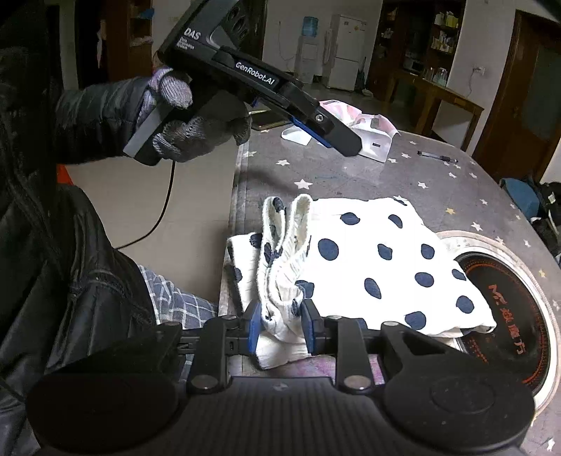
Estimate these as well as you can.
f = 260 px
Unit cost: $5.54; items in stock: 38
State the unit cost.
$5.54
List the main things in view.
robot gripper, spotted cloth, tissue box, pen, round mat, fridge, water dispenser, wooden table
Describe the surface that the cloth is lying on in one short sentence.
It is lying on a grey surface with a pattern of light stars.
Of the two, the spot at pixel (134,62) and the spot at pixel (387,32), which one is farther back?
Probably the spot at pixel (387,32).
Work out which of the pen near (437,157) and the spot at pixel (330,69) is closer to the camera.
That would be the pen near (437,157).
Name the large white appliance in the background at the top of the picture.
a fridge
